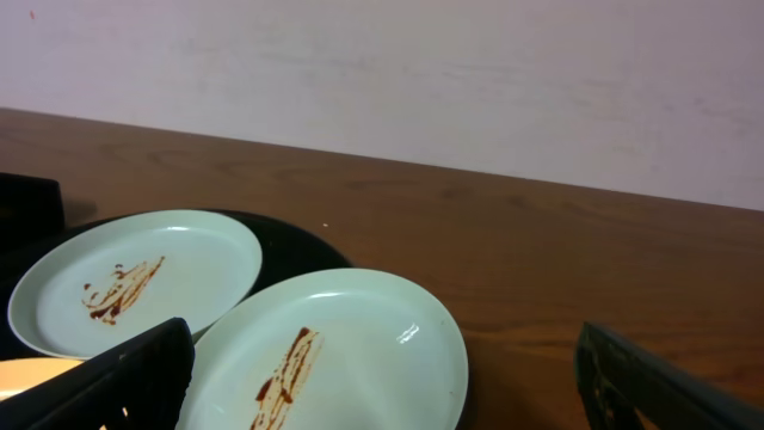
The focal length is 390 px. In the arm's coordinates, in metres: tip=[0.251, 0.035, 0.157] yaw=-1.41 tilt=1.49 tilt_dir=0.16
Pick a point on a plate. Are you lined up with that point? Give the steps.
Plate: at (336, 352)
Where the gripper would land if lowered vertically: below the image
Offset right in the image ≈ -0.028 m
Offset up in the image ≈ 0.123 m
Image right, in the arm's axes = (cos(yaw), sin(yaw)) = (cos(-1.41), sin(-1.41)) = (0.160, -0.987)
Image up, in the arm's axes = (-sin(yaw), cos(yaw)) = (0.987, 0.160)
Move = offset right × image right + offset up × image up = -0.028 × (0.160, -0.987) + 0.123 × (0.987, 0.160) = (0.117, 0.047) m
New position = tip + move = (0.251, 0.035) + (0.117, 0.047) = (0.368, 0.082) m
Distance to move = √(0.117² + 0.047²) = 0.126 m
Lined up (within 0.02 m)? 0.126 ≥ 0.02, so no
